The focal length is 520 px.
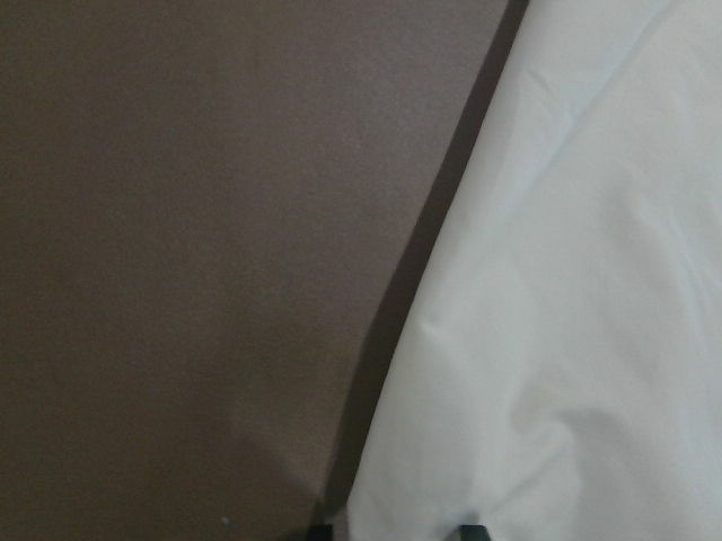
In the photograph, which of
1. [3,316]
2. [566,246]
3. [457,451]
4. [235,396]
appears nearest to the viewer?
[3,316]

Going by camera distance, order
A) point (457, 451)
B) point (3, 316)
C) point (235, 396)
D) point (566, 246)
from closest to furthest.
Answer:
1. point (3, 316)
2. point (235, 396)
3. point (457, 451)
4. point (566, 246)

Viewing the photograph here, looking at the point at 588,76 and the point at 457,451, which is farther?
the point at 588,76

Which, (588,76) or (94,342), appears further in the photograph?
(588,76)

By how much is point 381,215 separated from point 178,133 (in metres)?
0.07

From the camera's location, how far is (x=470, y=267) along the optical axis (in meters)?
0.18

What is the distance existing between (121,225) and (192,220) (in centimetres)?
1.8

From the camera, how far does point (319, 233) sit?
6.22 inches

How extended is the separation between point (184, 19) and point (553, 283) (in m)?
0.15

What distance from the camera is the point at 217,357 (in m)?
0.14

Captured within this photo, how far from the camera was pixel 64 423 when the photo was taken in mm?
126

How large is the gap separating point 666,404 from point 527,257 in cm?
9.8

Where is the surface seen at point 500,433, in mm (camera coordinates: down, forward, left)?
(53, 175, -46)

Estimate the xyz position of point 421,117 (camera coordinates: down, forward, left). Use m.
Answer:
(-0.053, 0.177, -0.020)

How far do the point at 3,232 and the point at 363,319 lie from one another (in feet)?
0.32

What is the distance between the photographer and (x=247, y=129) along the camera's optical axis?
149 millimetres

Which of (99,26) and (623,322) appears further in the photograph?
(623,322)

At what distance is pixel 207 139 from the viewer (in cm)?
14.4

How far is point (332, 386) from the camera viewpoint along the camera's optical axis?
15.8cm

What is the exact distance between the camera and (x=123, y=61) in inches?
5.32

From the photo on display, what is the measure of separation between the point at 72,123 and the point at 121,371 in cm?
6.3

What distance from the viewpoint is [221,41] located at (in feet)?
0.48

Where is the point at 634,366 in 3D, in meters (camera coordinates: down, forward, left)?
(0.039, 0.217, -0.113)
